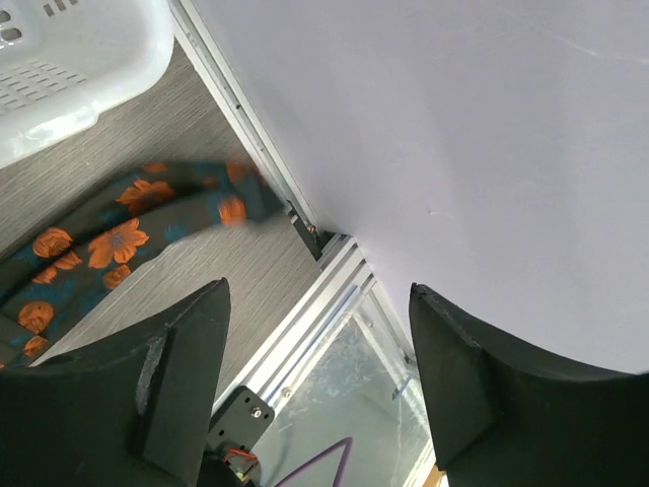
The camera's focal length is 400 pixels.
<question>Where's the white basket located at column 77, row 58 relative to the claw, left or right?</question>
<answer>left</answer>
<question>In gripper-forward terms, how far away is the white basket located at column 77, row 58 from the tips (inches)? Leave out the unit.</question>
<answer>5.1</answer>
